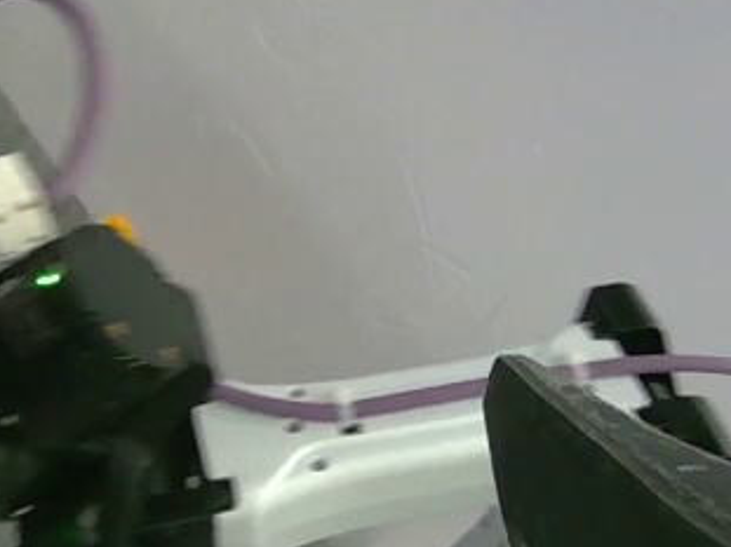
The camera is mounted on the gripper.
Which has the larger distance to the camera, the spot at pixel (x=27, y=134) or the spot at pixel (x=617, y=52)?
the spot at pixel (x=27, y=134)
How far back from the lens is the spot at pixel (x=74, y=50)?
101.9 cm
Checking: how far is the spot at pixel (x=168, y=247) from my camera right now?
100.9 cm
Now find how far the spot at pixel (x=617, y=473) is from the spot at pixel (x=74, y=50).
100.0 cm
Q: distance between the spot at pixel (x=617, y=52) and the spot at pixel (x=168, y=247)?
45.4 cm
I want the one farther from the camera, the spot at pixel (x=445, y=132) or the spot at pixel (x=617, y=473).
the spot at pixel (x=445, y=132)
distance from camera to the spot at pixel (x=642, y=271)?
86.6 cm
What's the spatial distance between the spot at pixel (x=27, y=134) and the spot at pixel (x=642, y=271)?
59.4 cm
